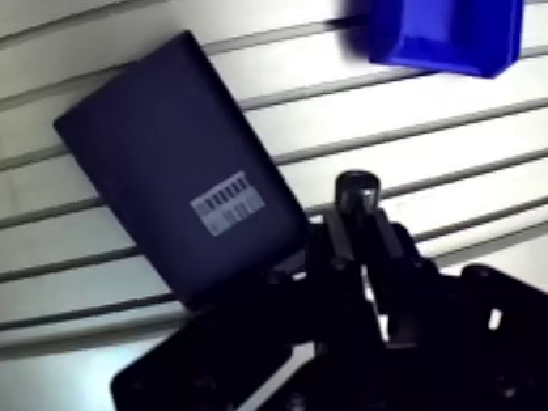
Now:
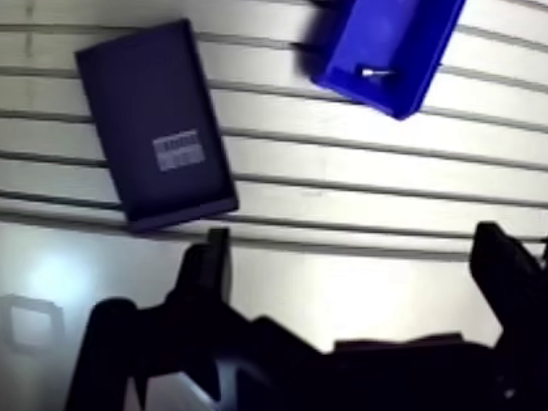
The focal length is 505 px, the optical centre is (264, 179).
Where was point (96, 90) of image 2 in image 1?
[95, 161]
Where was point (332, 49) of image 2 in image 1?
[396, 13]
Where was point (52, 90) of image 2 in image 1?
[40, 179]
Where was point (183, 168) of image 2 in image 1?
[241, 223]
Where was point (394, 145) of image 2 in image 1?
[483, 111]
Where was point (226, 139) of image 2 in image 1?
[284, 169]
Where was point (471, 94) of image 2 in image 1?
[545, 24]
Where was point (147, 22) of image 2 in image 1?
[133, 53]
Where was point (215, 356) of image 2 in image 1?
on the gripper
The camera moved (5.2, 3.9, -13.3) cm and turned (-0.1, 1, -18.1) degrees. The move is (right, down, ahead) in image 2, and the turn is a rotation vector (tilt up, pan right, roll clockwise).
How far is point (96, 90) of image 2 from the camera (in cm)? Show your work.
In image 1: (95, 161)
Lens distortion: too large to triangulate
Depth by eye ~ 51.8 cm
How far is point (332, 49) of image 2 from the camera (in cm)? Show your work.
In image 1: (396, 13)
Lens distortion: too large to triangulate
Depth by eye ~ 46.4 cm
